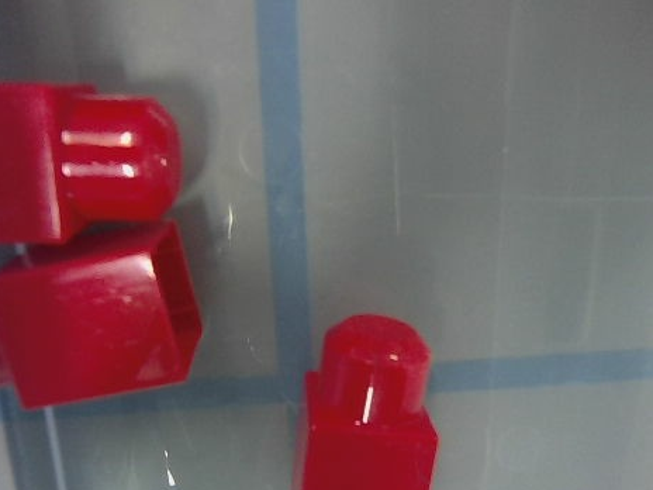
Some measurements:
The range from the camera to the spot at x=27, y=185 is 13 cm.
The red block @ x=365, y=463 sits 15 cm from the camera.
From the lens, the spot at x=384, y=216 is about 17 cm away.
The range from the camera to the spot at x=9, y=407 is 18 cm.
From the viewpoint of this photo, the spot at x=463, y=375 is 19 cm away.
